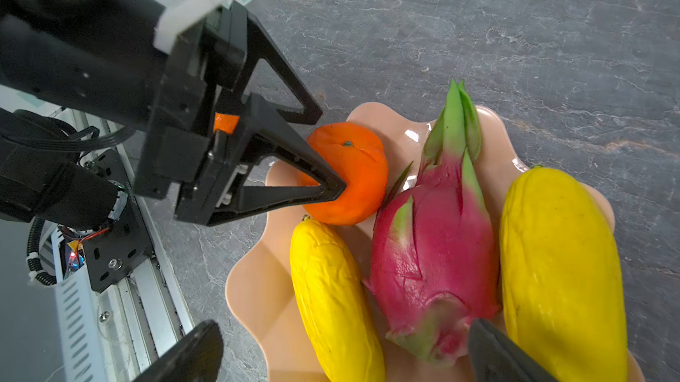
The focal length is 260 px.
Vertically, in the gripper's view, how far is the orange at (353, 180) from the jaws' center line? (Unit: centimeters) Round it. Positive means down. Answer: -1
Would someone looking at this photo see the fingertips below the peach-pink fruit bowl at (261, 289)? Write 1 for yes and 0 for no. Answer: 1
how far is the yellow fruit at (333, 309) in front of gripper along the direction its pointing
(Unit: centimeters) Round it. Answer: 6
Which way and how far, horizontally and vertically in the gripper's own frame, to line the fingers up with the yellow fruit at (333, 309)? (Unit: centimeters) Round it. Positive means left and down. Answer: [1, 6]
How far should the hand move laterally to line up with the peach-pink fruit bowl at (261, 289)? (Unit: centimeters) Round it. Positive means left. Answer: 6
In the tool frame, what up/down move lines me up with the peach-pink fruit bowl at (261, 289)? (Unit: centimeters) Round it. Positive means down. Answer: 7
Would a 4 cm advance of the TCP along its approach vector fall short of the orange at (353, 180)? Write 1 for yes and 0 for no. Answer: 1
